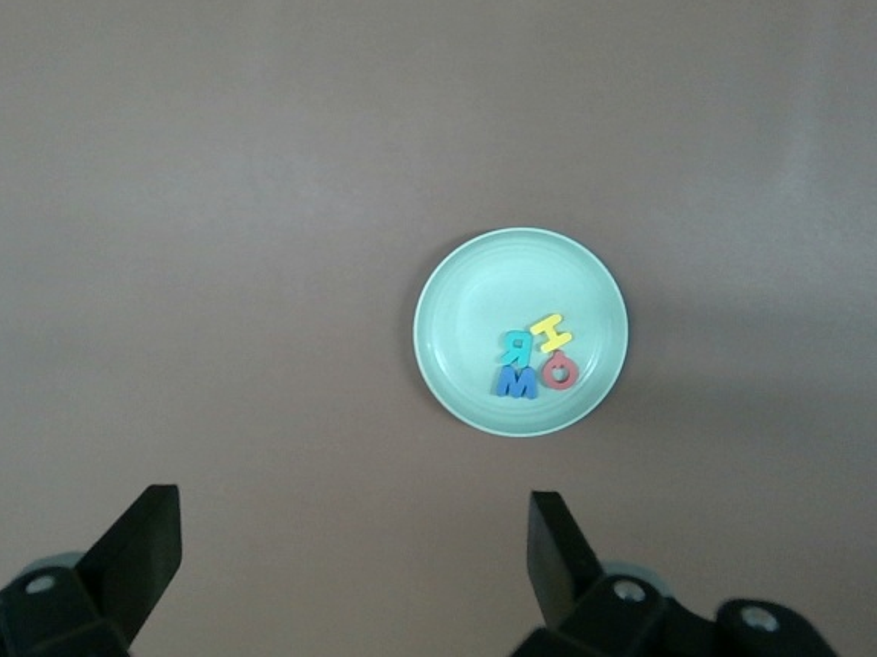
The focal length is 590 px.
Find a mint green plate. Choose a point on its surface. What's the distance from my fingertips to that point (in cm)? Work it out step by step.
Where the fingertips would meet: pixel (355, 520), depth ≈ 16.4 cm
Mint green plate: pixel (508, 278), depth ≈ 57.8 cm
Ahead = object depth − fingertip depth = 57.8 − 16.4 = 41.4 cm
Right of the fingertips ≈ 12.3 cm
Down from the fingertips ≈ -8.0 cm
Distance = √(ahead² + right² + down²) = √(41.4² + 12.3² + (-8.0)²) = 43.9 cm
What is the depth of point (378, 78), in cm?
58.0
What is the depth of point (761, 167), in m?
0.554
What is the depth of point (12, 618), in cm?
9.6
